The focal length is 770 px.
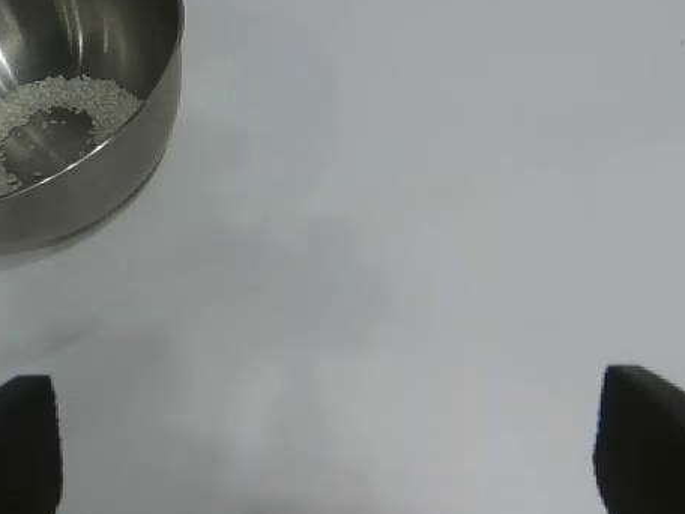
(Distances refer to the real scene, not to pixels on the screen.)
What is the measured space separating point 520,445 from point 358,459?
2.81 inches

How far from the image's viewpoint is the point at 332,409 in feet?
1.17

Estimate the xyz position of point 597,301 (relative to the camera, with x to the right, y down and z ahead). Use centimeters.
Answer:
(12.6, 2.2, 38.9)

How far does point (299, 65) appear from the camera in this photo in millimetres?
493

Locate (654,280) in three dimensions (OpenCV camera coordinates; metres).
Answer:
(0.156, 0.011, 0.396)

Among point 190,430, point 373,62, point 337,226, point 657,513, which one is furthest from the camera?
point 373,62

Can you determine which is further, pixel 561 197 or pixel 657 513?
pixel 561 197

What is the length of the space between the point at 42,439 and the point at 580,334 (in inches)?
12.13

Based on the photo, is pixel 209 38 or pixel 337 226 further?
pixel 209 38

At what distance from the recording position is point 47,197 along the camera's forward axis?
0.33 meters

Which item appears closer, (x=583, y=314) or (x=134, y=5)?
(x=583, y=314)

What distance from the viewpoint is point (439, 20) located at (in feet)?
1.69

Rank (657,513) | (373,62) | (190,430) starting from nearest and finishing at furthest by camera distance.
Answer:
1. (657,513)
2. (190,430)
3. (373,62)

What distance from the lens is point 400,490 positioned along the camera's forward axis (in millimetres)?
335

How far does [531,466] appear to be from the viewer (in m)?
0.34

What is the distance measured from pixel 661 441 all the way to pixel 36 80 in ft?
1.49

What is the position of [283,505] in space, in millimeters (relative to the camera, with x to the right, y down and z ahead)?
(-25, 105, 332)

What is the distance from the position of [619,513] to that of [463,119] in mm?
366

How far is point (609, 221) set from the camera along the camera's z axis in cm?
41.7

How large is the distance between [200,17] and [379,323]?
0.881ft

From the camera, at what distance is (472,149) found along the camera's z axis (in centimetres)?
44.8

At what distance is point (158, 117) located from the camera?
369 millimetres

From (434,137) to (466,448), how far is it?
18.9 cm
